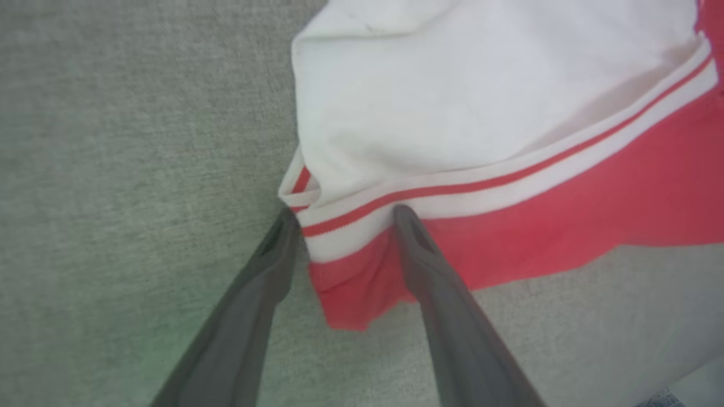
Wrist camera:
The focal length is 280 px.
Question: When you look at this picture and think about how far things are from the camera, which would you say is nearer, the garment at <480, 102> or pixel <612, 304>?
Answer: the garment at <480, 102>

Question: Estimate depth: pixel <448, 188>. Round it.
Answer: 4 in

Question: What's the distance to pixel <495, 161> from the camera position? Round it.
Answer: 4 in

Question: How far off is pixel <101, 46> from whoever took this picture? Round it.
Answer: 3 in

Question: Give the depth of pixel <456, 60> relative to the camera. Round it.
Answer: 4 in

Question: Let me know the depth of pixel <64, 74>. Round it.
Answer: 3 in

